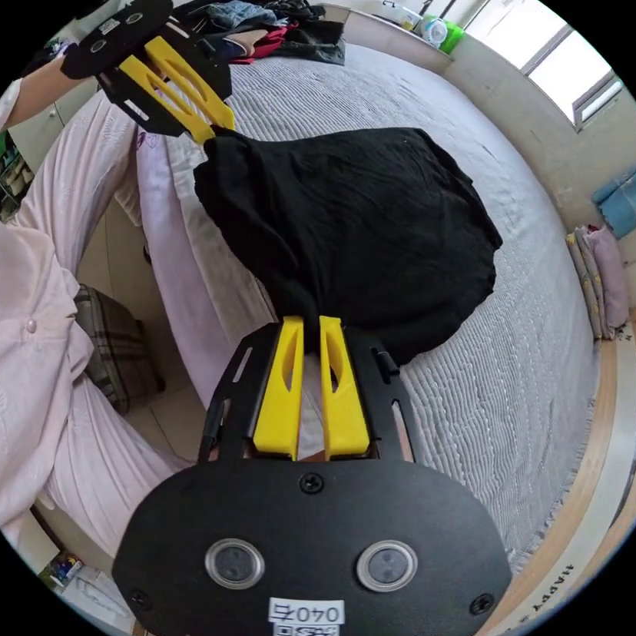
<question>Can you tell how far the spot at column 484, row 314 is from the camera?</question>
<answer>275 mm.</answer>
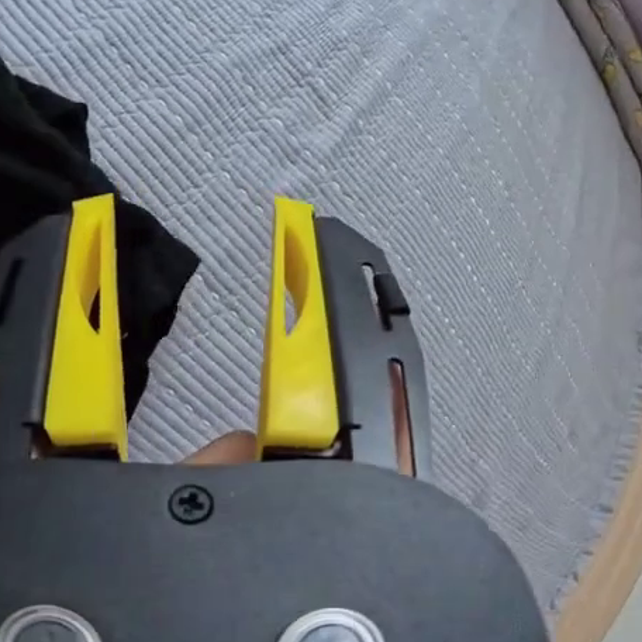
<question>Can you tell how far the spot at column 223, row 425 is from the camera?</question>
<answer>277 mm.</answer>
